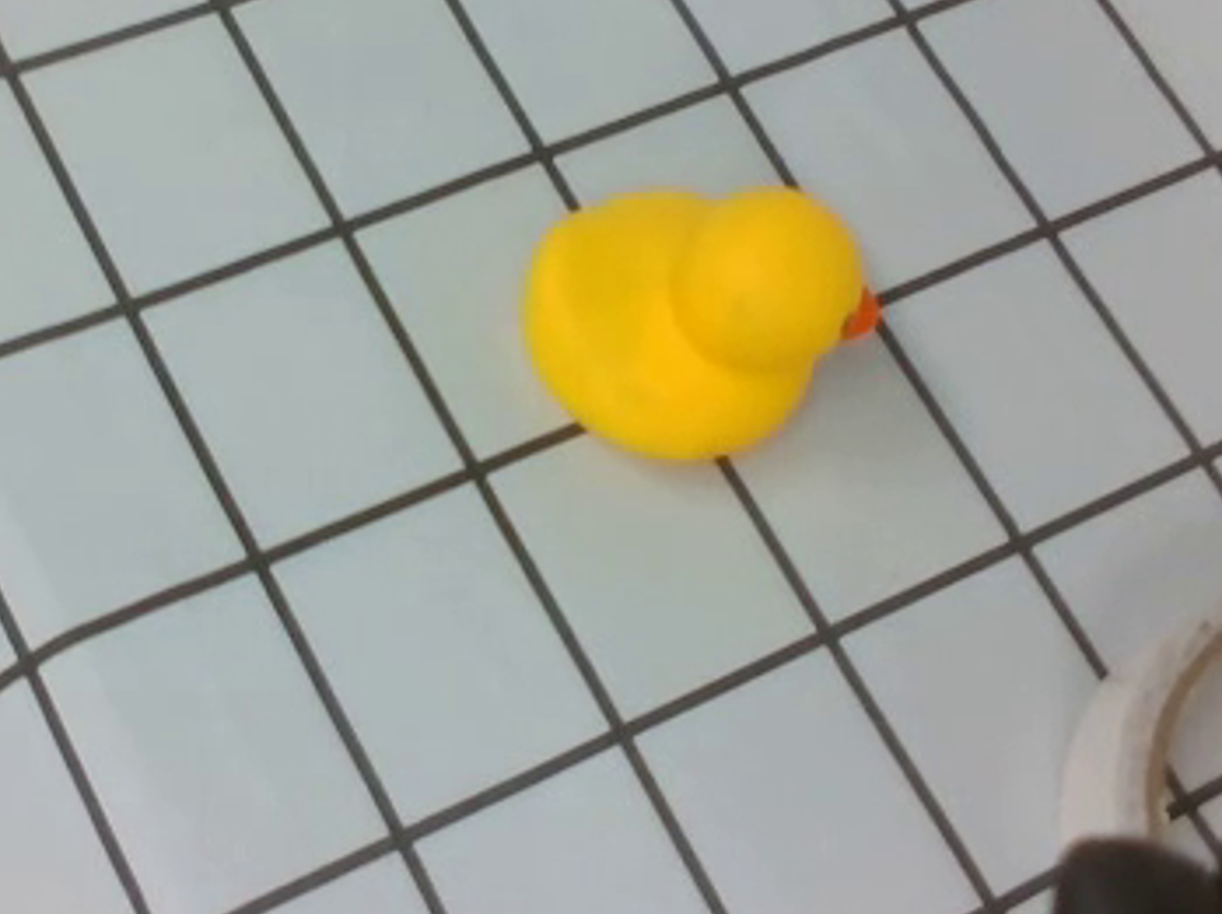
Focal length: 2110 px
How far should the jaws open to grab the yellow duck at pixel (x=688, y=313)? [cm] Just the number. 6.1
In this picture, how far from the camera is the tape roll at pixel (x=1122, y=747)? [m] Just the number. 0.326
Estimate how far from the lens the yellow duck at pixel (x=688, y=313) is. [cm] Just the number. 34.8
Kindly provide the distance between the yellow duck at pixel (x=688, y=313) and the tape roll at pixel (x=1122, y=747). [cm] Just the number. 9.5
